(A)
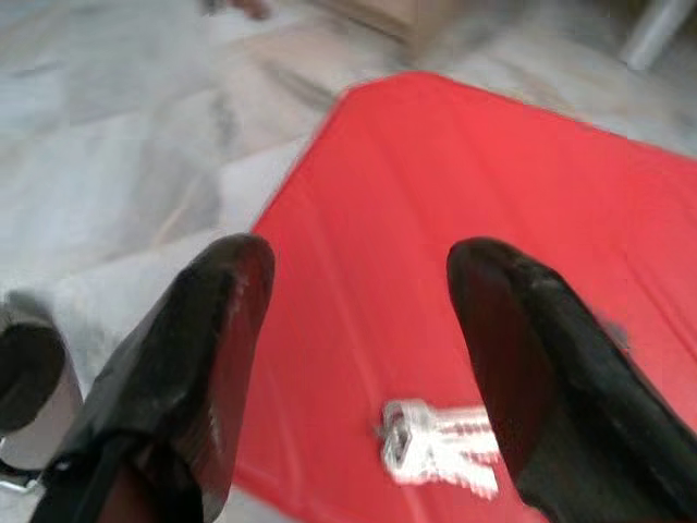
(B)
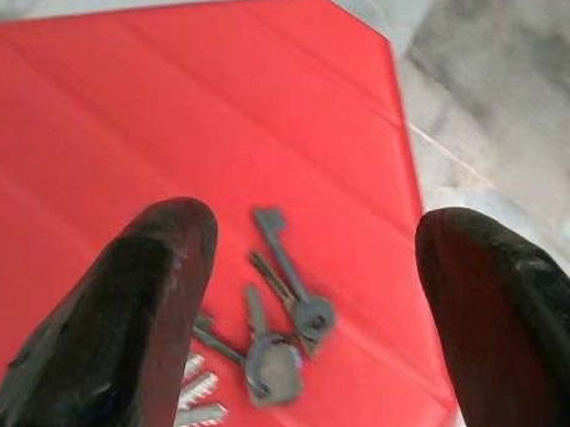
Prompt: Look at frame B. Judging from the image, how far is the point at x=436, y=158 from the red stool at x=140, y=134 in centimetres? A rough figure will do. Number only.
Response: 55

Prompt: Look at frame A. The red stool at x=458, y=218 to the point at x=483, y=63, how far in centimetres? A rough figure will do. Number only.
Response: 79

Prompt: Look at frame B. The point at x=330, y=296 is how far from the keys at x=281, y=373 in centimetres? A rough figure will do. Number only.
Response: 4

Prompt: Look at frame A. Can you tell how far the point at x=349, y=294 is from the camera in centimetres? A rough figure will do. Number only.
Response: 21

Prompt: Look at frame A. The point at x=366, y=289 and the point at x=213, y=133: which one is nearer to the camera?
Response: point at x=366, y=289

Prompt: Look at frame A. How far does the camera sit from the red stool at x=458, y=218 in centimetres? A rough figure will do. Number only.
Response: 23

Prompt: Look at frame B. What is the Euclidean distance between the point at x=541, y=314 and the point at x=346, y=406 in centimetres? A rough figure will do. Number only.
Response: 17

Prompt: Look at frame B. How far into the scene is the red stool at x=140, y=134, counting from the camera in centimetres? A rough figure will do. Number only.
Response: 25

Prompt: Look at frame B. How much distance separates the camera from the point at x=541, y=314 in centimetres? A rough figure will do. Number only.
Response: 6

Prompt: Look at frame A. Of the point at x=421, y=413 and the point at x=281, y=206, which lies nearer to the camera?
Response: point at x=421, y=413

